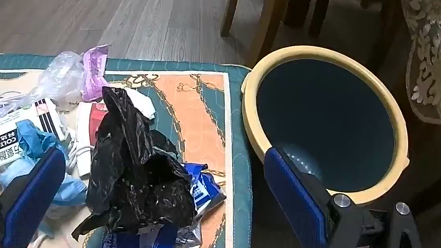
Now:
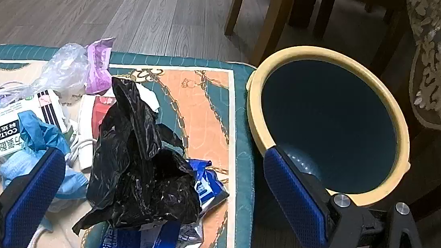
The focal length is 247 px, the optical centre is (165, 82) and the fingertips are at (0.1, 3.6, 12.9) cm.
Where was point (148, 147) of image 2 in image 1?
[140, 153]
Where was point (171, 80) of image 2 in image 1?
[167, 85]
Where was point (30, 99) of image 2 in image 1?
[28, 108]
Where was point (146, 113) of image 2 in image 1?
[138, 120]
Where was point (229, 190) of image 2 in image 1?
[227, 192]
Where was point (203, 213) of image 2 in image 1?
[200, 216]
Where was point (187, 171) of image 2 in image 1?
[182, 175]
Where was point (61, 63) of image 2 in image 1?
[57, 71]
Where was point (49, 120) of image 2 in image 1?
[47, 129]
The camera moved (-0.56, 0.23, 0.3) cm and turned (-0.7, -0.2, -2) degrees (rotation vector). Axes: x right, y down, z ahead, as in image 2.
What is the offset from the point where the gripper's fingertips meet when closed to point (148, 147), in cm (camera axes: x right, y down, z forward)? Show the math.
Match in image 1: (140, 153)
Lens distortion: small
Corrected for the turn = (140, 153) rotated by (0.7, 0.2, 2) degrees = (139, 149)
Parallax in x = 139 - 148 = -9 px, too small to triangulate
Estimated depth ≈ 13.2 cm
Right of the camera = (x - centre x) * depth / focal length = (148 - 165) * 13.2 / 247 = -0.9 cm
Down from the camera = (y - centre y) * depth / focal length = (147 - 82) * 13.2 / 247 = 3.5 cm
From the fingertips = (right, down, depth) - fingertips = (-0.9, 3.5, 13.2) - (0.1, 3.6, 12.9) = (-1.0, -0.1, 0.3) cm
Between the fingers? yes
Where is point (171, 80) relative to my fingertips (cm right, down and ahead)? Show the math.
Match in image 1: (167, 85)
Lens distortion: small
Corrected for the turn = (167, 85) rotated by (0.7, 0.2, 2) degrees = (168, 82)
Parallax in x = 168 - 171 = -3 px, too small to triangulate
Estimated depth ≈ 34.7 cm
Right of the camera = (x - centre x) * depth / focal length = (171 - 165) * 34.7 / 247 = 0.8 cm
Down from the camera = (y - centre y) * depth / focal length = (80 - 82) * 34.7 / 247 = -0.3 cm
From the fingertips = (right, down, depth) - fingertips = (0.8, -0.3, 34.7) - (0.1, 3.6, 12.9) = (0.7, -3.9, 21.8) cm
Between the fingers? no
